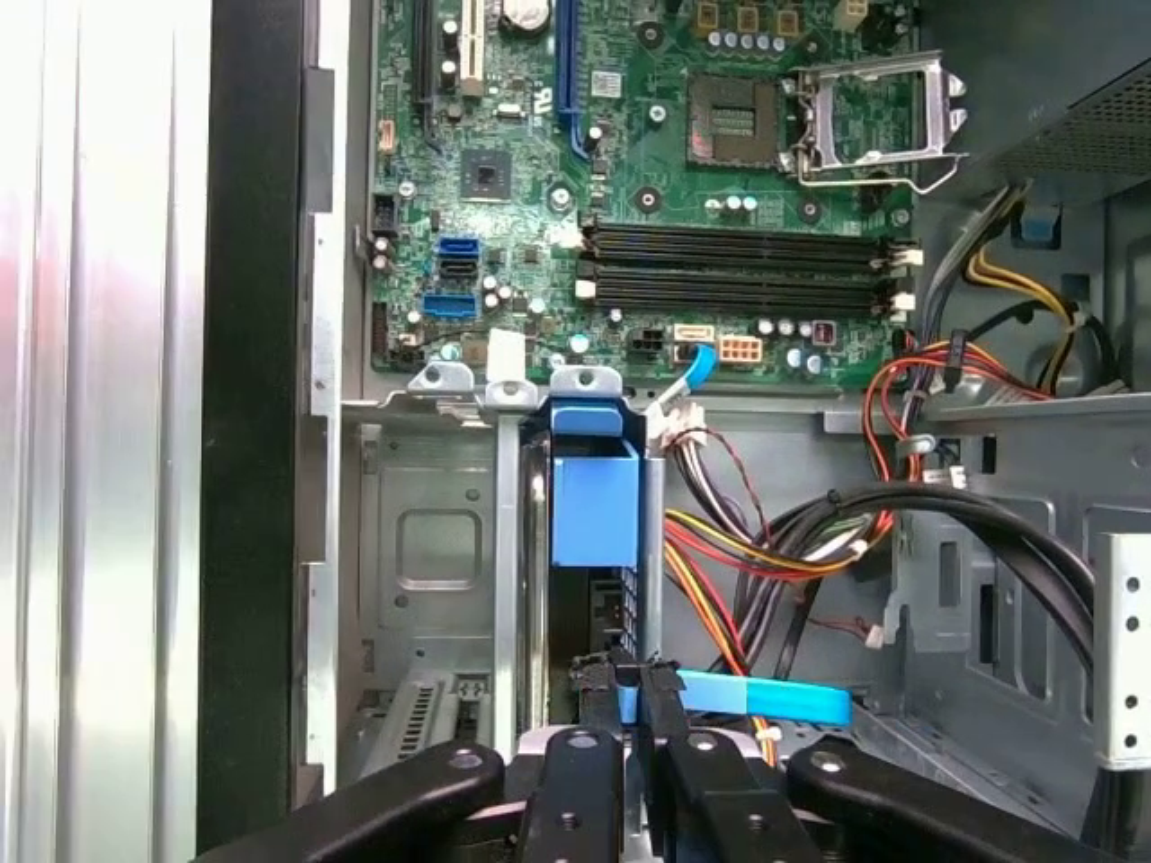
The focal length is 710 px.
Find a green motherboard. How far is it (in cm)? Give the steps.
Pixel: (572, 148)
Edges: (373, 185), (910, 195)
Span in pixels = sqrt((910 - 373)^2 + (195 - 185)^2) = 537 px
True span: about 24.4 cm
Distance = focal length * true span / span in pixels = 710 * 24.4 / 537 = 32.3 cm
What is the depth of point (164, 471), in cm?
31.2
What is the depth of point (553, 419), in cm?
16.9
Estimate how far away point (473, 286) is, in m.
0.309
